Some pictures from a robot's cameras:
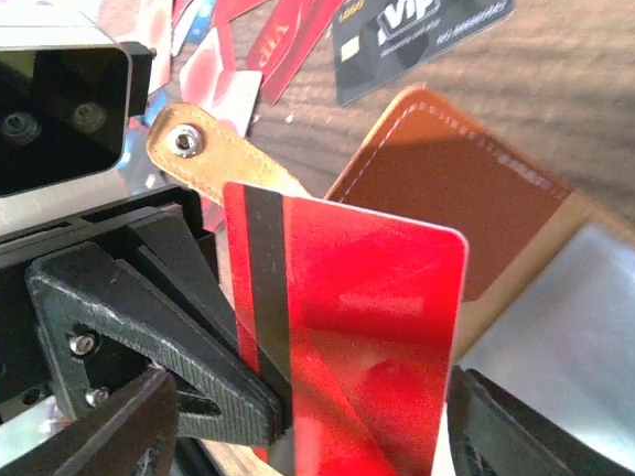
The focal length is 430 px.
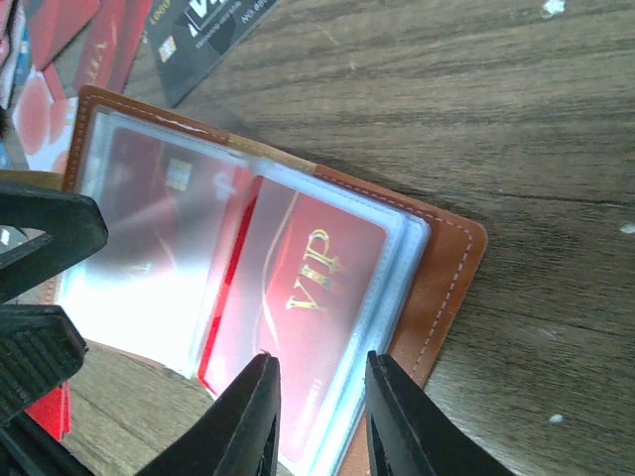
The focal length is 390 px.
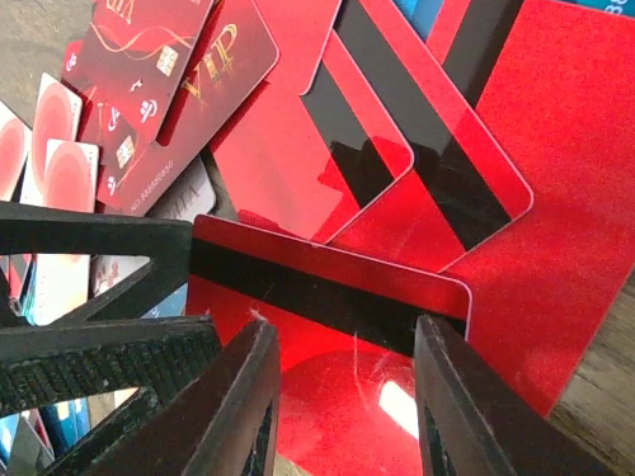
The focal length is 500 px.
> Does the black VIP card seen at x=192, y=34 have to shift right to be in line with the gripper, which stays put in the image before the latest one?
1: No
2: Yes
2
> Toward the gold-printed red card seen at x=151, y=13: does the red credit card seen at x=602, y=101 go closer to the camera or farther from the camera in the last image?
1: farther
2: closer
1
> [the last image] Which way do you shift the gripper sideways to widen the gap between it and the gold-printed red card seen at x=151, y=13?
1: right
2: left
1
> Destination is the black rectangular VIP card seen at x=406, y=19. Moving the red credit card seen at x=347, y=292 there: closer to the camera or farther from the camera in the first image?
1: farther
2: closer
1
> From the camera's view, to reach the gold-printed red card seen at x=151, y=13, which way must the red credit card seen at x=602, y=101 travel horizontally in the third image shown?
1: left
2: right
1
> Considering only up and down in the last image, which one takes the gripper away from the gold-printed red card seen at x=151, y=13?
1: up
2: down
2
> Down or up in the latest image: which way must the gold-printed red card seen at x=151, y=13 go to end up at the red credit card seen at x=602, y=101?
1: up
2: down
2
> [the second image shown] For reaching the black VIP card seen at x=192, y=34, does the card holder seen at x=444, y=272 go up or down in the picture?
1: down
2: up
2
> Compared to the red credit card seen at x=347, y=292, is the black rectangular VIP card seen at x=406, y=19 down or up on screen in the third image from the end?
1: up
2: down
1
